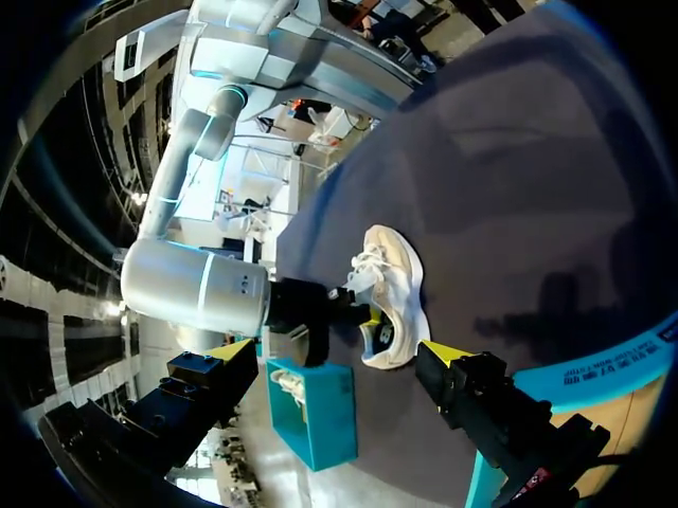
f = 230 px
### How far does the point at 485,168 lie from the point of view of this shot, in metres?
0.296

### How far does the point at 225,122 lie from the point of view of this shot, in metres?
0.483

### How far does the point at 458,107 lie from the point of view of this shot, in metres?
0.334

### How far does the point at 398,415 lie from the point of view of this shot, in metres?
0.382

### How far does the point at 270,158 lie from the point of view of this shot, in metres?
3.320

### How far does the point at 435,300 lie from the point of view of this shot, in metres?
0.369

